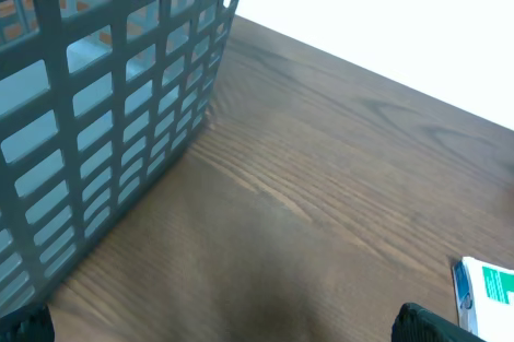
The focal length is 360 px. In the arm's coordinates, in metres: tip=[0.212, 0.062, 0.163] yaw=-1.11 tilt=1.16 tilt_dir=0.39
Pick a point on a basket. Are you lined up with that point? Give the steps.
Basket: at (38, 96)
Spot straight below the gripper: below the image
Gap right in the image ~ -0.070 m
Gap up in the image ~ 0.078 m
Image right, in the arm's axes = (cos(yaw), sin(yaw)) = (cos(-1.11), sin(-1.11)) = (0.445, -0.896)
Image up, in the arm's axes = (-sin(yaw), cos(yaw)) = (0.896, 0.445)
Move = gap right * image right + gap up * image up = -0.070 * (0.445, -0.896) + 0.078 * (0.896, 0.445) = (0.039, 0.097) m
New position = tip + move = (0.212, 0.062) + (0.039, 0.097) = (0.251, 0.159) m
Distance to move = sqrt(0.039**2 + 0.097**2) = 0.105 m
Lined up (within 0.02 m)? 0.105 >= 0.02, so no
